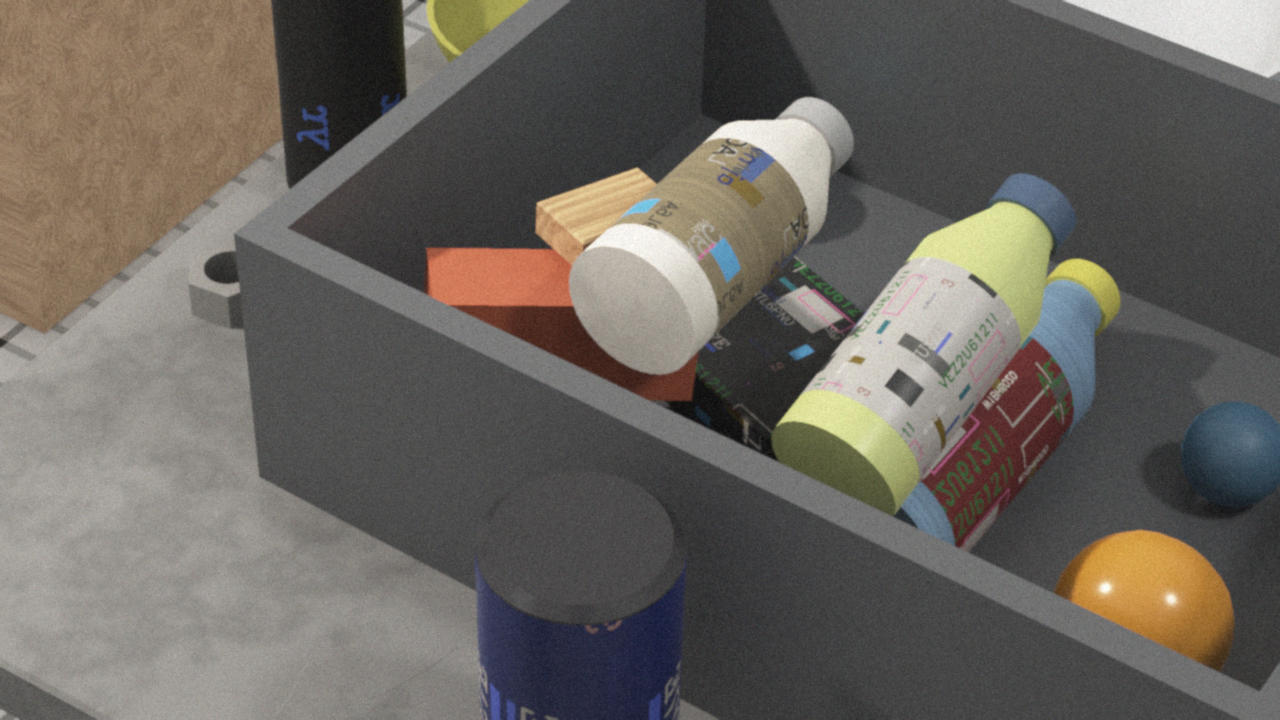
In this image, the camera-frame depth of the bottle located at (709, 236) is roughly 0.955 m.
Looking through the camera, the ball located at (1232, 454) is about 1.009 m away.
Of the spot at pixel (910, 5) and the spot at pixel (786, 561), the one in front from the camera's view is the spot at pixel (786, 561).
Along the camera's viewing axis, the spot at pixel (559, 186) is 1.126 m out.
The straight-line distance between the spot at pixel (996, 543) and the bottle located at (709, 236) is 0.168 m.
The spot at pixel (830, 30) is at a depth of 1.140 m.
